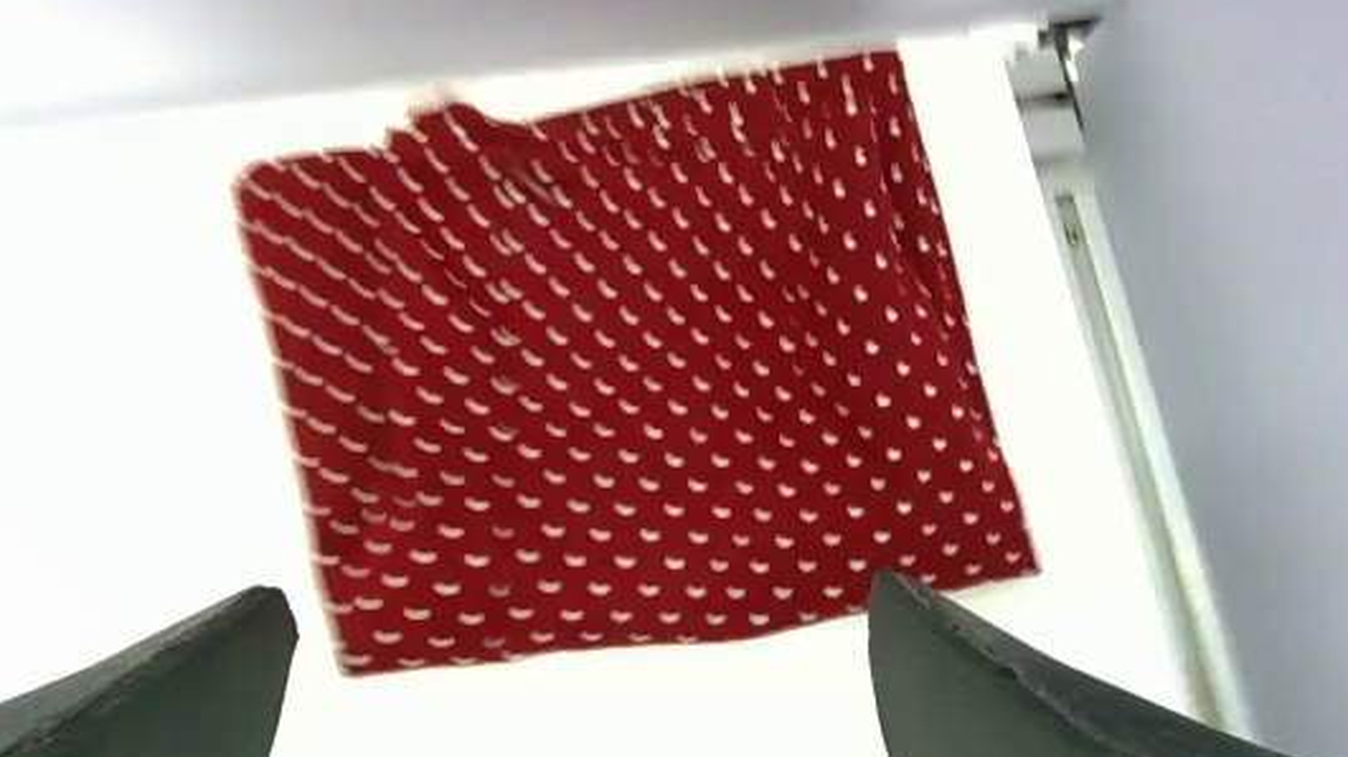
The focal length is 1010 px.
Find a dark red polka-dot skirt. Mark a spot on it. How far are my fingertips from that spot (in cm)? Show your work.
Where the fingertips would meet: pixel (576, 604), depth ≈ 14.9 cm
Dark red polka-dot skirt: pixel (633, 379), depth ≈ 34.3 cm
Ahead = object depth - fingertip depth = 34.3 - 14.9 = 19.4 cm
Right of the fingertips ≈ 1.3 cm
Down from the fingertips ≈ -5.2 cm
Distance = √(ahead² + right² + down²) = √(19.4² + 1.3² + (-5.2)²) = 20.1 cm
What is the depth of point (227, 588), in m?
0.339
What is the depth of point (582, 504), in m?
0.330
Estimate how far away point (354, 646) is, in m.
0.328
